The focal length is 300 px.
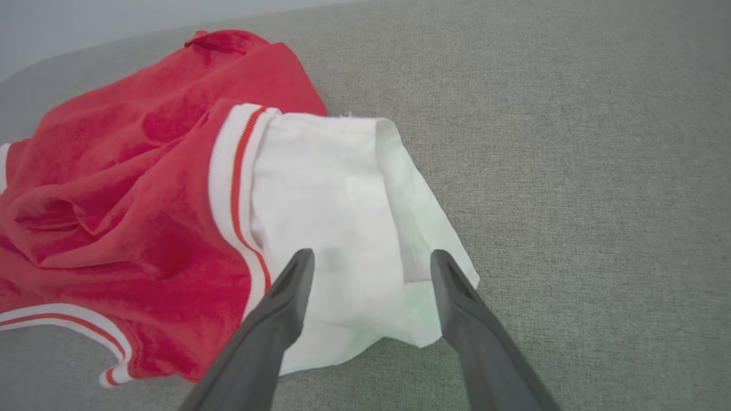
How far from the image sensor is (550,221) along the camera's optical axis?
0.166 m

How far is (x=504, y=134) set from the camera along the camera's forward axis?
196 millimetres

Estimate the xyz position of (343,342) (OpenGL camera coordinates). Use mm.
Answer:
(-11, -68, -147)

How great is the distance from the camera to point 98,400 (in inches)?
6.58

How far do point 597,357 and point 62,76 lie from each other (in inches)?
23.46

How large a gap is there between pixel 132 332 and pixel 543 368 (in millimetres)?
224

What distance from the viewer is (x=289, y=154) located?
125 mm

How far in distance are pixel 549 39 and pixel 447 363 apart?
25.8 centimetres

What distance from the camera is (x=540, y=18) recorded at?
25.8 cm

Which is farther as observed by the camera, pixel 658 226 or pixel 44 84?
pixel 44 84

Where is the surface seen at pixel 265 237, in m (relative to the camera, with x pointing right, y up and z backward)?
(-0.043, -0.014, -0.128)

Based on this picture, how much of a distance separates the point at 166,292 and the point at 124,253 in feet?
0.115

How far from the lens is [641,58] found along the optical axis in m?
0.218

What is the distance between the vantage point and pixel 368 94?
232mm

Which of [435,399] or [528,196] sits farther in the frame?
[528,196]

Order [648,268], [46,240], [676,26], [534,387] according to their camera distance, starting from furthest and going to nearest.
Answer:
[676,26] → [46,240] → [648,268] → [534,387]

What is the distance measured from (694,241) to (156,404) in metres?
0.305

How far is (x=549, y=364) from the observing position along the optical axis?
13.8 centimetres

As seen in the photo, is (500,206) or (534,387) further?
(500,206)

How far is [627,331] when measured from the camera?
138mm

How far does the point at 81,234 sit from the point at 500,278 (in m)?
0.251

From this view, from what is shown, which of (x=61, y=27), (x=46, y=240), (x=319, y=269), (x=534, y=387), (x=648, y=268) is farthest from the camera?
(x=61, y=27)

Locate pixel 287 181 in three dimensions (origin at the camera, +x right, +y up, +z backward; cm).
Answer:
(-3.2, 1.0, -12.5)
